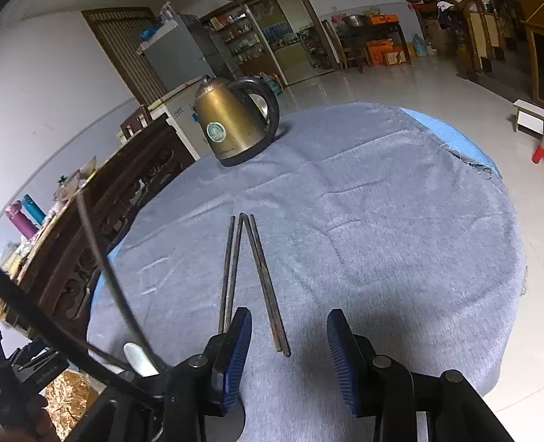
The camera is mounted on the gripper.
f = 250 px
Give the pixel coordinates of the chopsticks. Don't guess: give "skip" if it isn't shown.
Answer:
(264,277)
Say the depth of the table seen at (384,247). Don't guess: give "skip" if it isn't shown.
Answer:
0.254 m
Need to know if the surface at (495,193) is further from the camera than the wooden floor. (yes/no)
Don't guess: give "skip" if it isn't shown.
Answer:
skip
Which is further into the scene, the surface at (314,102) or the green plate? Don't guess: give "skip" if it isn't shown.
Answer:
skip
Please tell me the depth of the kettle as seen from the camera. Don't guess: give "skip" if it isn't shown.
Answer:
0.541 m
